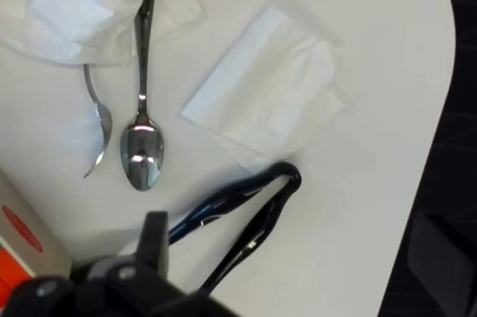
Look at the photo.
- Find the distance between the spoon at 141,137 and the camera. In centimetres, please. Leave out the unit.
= 37.2
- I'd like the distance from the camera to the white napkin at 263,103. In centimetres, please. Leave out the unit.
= 38.7
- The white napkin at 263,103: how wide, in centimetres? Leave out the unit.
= 12.3
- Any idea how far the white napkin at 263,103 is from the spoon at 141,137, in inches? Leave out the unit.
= 4.3
